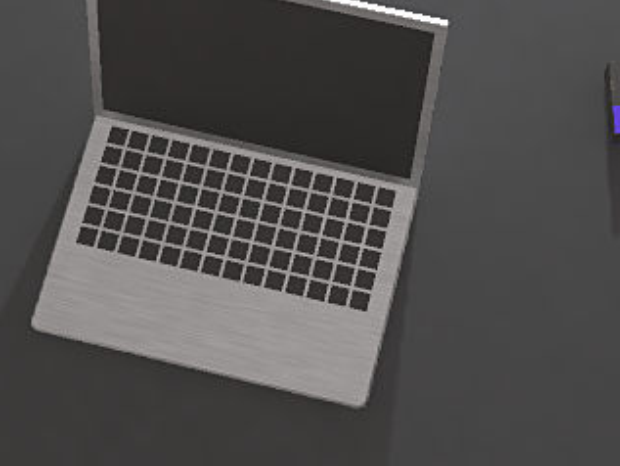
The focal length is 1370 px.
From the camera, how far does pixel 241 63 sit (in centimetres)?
115.1

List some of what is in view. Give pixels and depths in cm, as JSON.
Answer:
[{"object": "laptop", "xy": [243, 175], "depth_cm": 121.8}]

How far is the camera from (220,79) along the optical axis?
3.838ft

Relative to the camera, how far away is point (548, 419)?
3.810 feet

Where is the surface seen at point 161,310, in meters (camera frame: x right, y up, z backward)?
(-0.128, -0.067, -1.194)

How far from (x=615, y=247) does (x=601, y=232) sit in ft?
0.06

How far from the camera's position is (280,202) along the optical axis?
1209mm

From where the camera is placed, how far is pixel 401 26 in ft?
3.54

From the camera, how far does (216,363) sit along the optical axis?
1.18m

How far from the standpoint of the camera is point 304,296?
1.19 metres

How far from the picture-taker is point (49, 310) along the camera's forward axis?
1.20 m

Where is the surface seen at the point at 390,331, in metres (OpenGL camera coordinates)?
(0.070, -0.086, -1.188)
